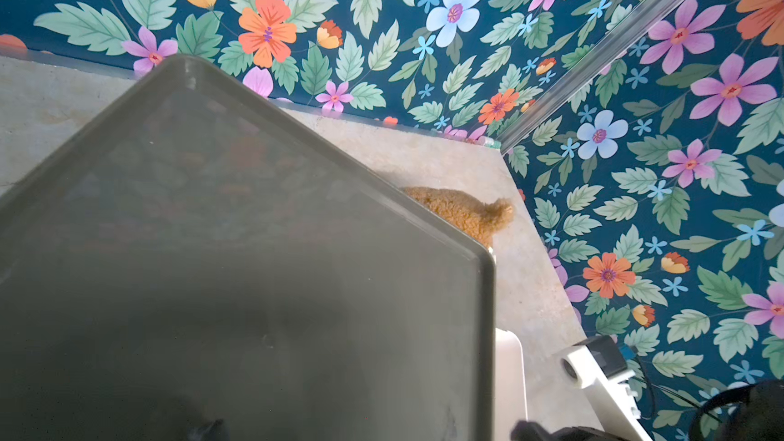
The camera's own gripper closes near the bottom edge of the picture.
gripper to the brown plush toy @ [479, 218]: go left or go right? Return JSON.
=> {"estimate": "right"}
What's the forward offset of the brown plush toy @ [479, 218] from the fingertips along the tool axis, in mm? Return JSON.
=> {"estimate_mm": 258}
